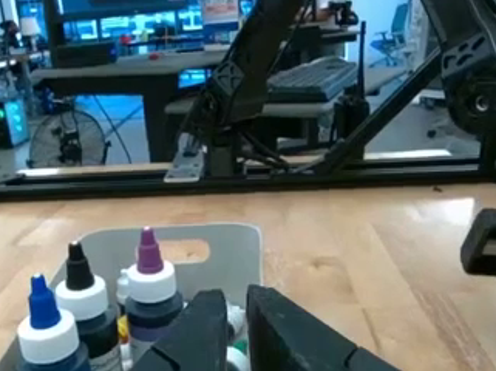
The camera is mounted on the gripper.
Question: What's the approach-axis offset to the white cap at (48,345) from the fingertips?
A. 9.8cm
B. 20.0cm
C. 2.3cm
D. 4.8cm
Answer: A. 9.8cm

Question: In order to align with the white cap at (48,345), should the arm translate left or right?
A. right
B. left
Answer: B. left

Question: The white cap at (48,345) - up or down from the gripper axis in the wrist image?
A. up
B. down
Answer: B. down

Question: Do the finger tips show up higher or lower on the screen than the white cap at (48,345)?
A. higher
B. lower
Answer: A. higher

